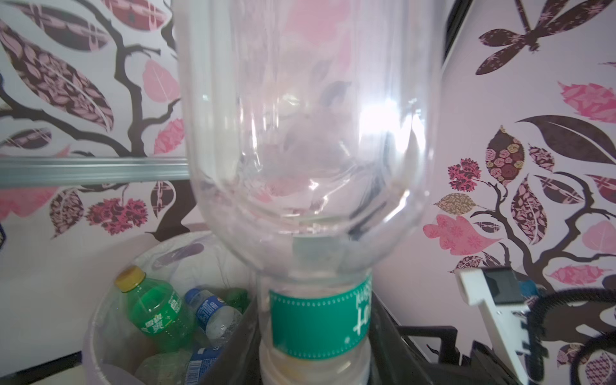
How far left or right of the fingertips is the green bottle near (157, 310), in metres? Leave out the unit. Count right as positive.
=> -0.228
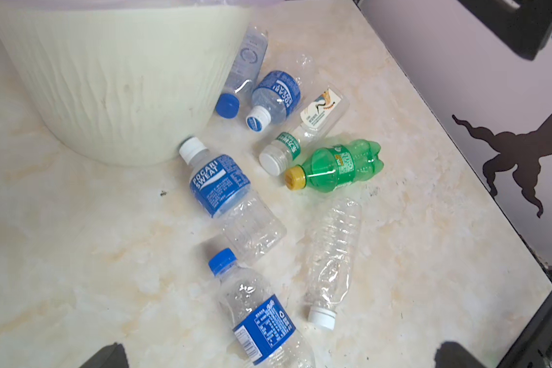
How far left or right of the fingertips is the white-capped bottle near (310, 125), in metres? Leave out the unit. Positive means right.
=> 0.052
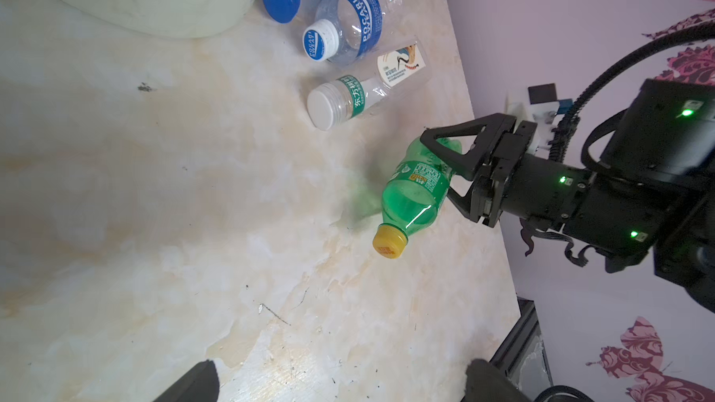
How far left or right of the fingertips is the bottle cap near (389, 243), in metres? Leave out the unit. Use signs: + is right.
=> 0.053
